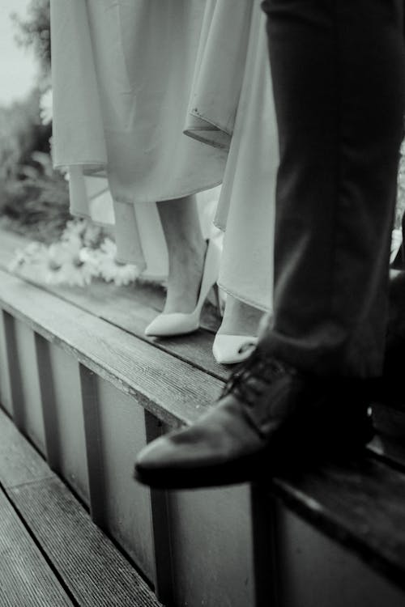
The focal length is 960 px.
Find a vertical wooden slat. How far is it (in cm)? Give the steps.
Location: (92, 444)
Edges: (83, 365), (102, 527)
Size in pixels = √((102 − 83)² + (527 − 365)²) = 163 px
Actual size ≈ 27.4 cm
Depth = focal length × actual size ÷ size in pixels = 960 × 27.4 ÷ 163 = 161.4 cm
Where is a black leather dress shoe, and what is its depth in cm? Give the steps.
Location: (259, 429)
Edges: (134, 473), (363, 393)
Size in pixels = √((363 − 134)² + (473 − 393)²) = 243 px
Actual size ≈ 26.5 cm
Depth = focal length × actual size ÷ size in pixels = 960 × 26.5 ÷ 243 = 104.7 cm
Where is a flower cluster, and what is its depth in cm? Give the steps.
Location: (74, 258)
Edges: (12, 260), (135, 266)
Size in pixels = √((135 − 12)² + (266 − 260)²) = 123 px
Actual size ≈ 28.5 cm
Depth = focal length × actual size ÷ size in pixels = 960 × 28.5 ÷ 123 = 222.4 cm
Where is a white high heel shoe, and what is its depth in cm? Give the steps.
Location: (193, 316)
Edges: (164, 337), (219, 252)
Size in pixels = √((219 − 164)² + (337 − 252)²) = 101 px
Actual size ≈ 16.9 cm
Depth = focal length × actual size ÷ size in pixels = 960 × 16.9 ÷ 101 = 160.6 cm
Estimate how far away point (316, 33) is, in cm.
103.0
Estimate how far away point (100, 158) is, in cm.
160.4
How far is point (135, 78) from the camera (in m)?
1.56
